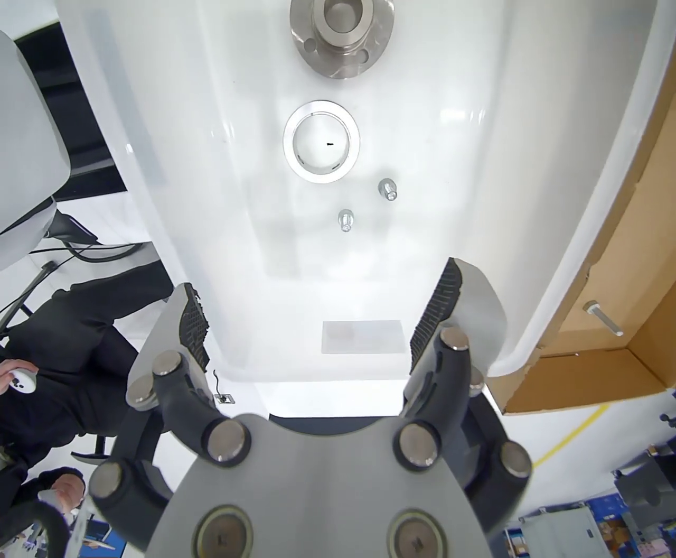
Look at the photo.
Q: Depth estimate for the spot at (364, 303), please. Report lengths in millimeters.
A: Its depth is about 255 millimeters.
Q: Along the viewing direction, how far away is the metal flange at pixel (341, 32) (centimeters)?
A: About 12.1 centimeters from the camera.
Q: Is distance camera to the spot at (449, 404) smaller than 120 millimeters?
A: Yes
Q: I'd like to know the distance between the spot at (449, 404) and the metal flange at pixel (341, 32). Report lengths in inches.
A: Estimated: 6.6 inches.
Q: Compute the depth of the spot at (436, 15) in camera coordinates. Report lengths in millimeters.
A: Somewhere near 127 millimeters.
